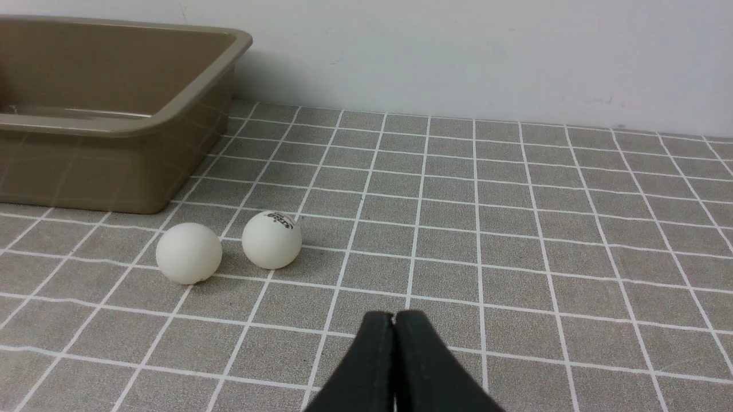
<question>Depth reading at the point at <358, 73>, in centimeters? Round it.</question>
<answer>57 centimeters</answer>
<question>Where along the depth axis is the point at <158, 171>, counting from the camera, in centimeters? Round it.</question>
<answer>39 centimeters</answer>
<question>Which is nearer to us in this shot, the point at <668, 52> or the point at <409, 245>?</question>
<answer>the point at <409, 245></answer>
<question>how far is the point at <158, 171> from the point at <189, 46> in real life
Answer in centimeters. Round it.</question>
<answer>18 centimeters</answer>
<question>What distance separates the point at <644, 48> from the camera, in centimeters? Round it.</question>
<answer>52 centimeters</answer>
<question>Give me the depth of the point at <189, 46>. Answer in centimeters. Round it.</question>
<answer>51 centimeters</answer>
